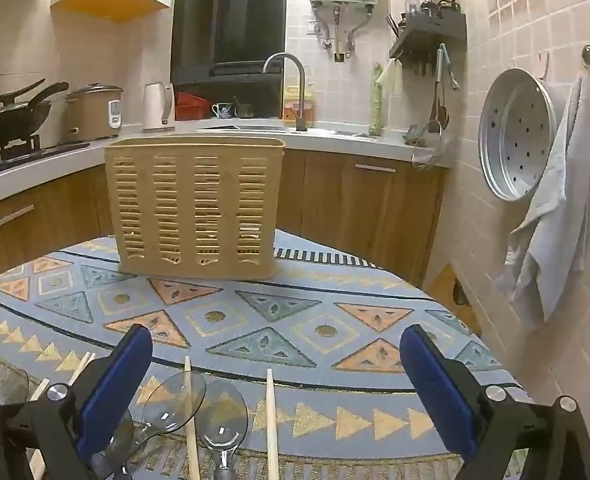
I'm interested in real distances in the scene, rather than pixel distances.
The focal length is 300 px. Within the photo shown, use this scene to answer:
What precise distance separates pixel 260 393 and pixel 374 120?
1504 mm

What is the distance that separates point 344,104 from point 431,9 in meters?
0.802

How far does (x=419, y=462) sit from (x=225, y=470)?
4.84 inches

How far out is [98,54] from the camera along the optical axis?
3.618ft

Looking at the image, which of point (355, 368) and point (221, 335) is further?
point (221, 335)

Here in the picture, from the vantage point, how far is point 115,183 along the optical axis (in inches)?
10.69

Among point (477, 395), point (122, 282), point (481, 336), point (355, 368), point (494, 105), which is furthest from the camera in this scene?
point (481, 336)

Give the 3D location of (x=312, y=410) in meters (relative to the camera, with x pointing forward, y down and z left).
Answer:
(0.187, 0.118, -0.014)

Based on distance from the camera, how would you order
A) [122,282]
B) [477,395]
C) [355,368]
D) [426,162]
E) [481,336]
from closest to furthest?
[477,395], [355,368], [122,282], [481,336], [426,162]

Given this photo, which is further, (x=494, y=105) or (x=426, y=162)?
(x=426, y=162)

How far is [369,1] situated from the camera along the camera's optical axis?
1143mm

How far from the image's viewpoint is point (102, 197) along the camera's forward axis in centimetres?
75.4

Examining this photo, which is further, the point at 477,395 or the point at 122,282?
the point at 122,282

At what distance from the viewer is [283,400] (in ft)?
0.633

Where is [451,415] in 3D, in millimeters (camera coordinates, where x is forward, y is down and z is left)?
(67, 49, -45)

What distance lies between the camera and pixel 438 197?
3.389 feet

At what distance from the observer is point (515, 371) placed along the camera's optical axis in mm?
434

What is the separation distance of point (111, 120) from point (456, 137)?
1.349m

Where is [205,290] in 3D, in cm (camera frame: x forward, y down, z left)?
(30.6, 5.2, 9.3)

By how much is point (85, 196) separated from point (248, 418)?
2.566 ft

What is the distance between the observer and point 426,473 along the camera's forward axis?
0.137 m

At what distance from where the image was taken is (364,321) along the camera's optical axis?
284 millimetres

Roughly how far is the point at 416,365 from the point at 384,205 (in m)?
1.039
